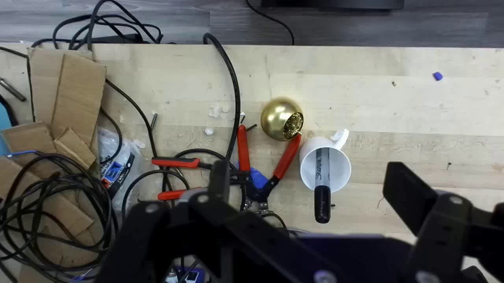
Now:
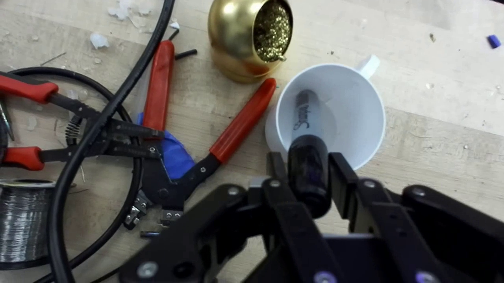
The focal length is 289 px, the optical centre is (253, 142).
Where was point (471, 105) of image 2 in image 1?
[422, 120]
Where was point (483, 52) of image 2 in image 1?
[430, 84]
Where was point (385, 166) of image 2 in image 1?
[369, 164]
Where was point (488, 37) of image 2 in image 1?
[433, 74]
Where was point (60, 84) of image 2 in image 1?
[198, 155]
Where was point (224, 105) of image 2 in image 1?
[275, 149]
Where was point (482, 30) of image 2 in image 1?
[429, 69]
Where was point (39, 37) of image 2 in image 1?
[182, 134]
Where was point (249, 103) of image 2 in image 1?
[288, 148]
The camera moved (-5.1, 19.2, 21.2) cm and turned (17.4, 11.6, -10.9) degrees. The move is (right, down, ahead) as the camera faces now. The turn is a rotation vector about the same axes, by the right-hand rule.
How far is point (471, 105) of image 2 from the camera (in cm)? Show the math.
Match in image 1: (422, 120)
Lens distortion: small
Corrected for the turn = (422, 120) rotated by (-17.4, -11.6, 10.9) degrees = (348, 232)
Shift in y = 232 - 105 = 127 px
Pixels from centre = 232 - 142 = 90 px
Depth = (focal length * move down - pixels from centre * move ahead) / shift = (289 * 19.2 - 90 * 21.2) / 127 = (5548.8 - 1908) / 127 = 3640.8 / 127 = 28.7 cm
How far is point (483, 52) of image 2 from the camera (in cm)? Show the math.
Match in image 1: (430, 84)
Lens distortion: small
Corrected for the turn = (430, 84) rotated by (-17.4, -11.6, 10.9) degrees = (357, 200)
Shift in y = 200 - 52 = 148 px
Pixels from centre = 200 - 142 = 58 px
Depth = (focal length * move down - pixels from centre * move ahead) / shift = (289 * 19.2 - 58 * 21.2) / 148 = (5548.8 - 1229.6) / 148 = 4319.2 / 148 = 29.2 cm
